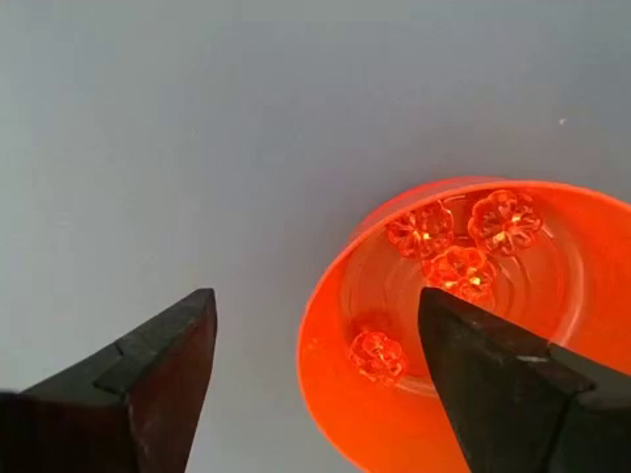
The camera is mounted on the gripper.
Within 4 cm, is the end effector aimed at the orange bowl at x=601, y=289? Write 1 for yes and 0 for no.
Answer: 0
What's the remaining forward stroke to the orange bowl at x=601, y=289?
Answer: about 0.037 m
